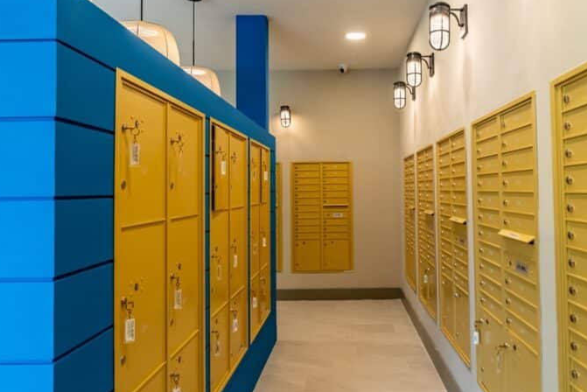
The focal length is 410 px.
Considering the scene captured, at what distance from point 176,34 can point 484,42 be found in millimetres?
3169

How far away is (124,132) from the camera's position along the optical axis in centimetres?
121

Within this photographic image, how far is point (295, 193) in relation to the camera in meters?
5.31

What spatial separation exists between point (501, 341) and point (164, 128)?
1.64 meters

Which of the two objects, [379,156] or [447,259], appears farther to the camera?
[379,156]

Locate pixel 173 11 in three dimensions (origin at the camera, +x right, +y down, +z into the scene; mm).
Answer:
(-976, -1543, 3638)

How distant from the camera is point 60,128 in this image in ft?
3.13

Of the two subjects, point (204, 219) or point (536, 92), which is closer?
point (536, 92)

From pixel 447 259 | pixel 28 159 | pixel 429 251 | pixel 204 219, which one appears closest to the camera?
pixel 28 159

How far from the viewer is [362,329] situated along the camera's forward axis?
4.04 m

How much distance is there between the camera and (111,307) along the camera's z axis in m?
1.13

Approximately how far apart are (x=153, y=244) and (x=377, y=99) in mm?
4347

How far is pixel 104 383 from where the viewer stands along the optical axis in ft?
3.60

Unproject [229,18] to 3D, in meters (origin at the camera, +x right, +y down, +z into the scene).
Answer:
(-0.53, -1.55, 3.73)

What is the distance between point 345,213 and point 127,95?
13.7ft

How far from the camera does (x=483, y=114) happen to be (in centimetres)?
194

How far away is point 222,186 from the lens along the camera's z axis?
7.19 ft

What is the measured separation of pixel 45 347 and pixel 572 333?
1.38 metres

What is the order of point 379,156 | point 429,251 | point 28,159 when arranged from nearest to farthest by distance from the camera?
point 28,159, point 429,251, point 379,156

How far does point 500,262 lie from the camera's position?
5.56 feet

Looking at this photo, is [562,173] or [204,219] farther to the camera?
[204,219]

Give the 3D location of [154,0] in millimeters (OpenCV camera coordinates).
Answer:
(-1065, -1536, 3434)

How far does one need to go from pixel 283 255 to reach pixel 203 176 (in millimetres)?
3547
